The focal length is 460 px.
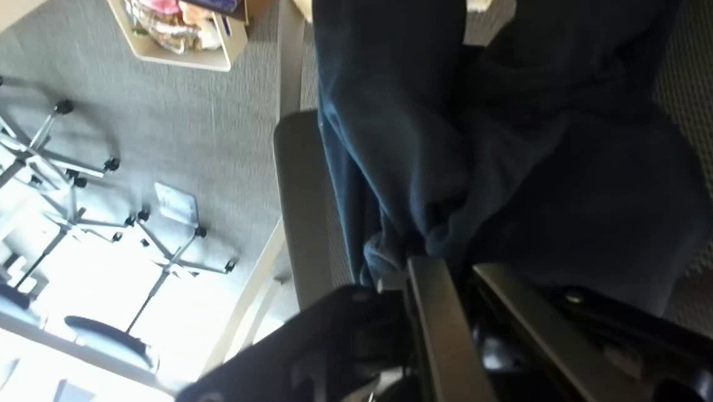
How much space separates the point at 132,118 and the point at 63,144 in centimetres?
72.8

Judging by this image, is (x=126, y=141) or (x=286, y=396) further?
(x=126, y=141)

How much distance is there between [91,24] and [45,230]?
2.164 metres

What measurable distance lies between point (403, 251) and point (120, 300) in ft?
12.860

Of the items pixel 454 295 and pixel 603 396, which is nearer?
pixel 603 396

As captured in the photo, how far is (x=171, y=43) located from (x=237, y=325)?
4.126ft

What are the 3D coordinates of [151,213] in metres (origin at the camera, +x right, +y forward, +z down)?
(-1.349, 3.005, 0.084)

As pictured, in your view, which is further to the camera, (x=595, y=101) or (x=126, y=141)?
(x=126, y=141)

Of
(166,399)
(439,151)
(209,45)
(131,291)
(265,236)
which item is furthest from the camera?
(131,291)

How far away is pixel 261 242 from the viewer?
2.835 m

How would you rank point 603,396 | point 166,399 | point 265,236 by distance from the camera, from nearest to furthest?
point 603,396 < point 166,399 < point 265,236

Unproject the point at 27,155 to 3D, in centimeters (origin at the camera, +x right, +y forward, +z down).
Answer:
(-174.3, 241.5, -24.0)

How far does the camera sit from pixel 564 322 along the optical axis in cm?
10.2

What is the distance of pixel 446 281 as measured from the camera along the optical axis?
0.124 metres

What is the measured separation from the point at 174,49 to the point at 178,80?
313mm

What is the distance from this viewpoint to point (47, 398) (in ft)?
9.079

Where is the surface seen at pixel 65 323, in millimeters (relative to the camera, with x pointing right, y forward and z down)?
(-1545, 2421, 649)

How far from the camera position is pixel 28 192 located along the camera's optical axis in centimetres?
296.7

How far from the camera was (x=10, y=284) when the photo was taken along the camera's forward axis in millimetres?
2481

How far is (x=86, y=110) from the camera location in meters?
2.319

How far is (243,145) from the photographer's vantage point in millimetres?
2132

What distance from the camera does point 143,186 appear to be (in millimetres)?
2751

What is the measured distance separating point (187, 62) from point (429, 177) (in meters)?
1.664
